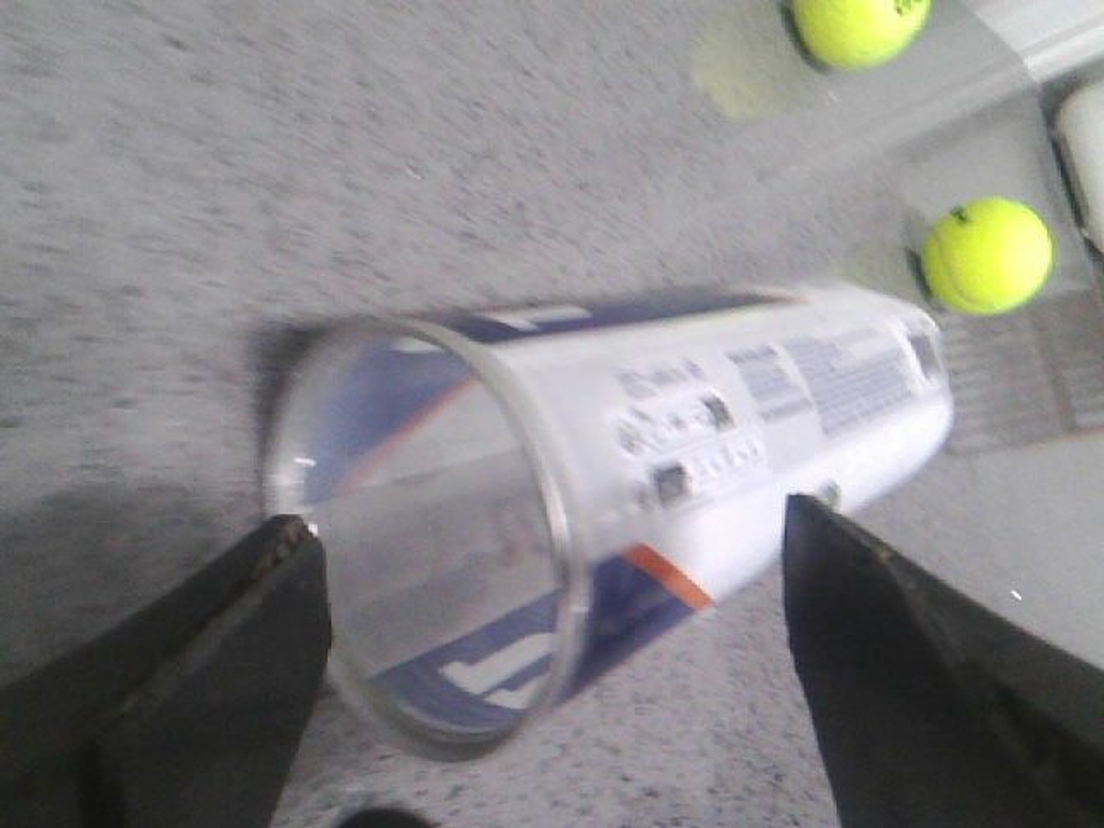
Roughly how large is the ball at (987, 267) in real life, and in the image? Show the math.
Actual size: about 6.5 cm
Endpoints: (987, 197), (987, 313)
Apparent size = 313 - 197 = 116 px
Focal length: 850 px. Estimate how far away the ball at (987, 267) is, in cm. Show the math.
Distance = focal length * actual size / apparent size = 850 * 6.5 / 116 = 47.6 cm
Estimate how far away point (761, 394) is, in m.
0.179
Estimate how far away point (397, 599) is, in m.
0.166
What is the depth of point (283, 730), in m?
0.100
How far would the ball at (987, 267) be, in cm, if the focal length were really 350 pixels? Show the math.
Distance = focal length * actual size / apparent size = 350 * 6.5 / 116 = 19.6 cm
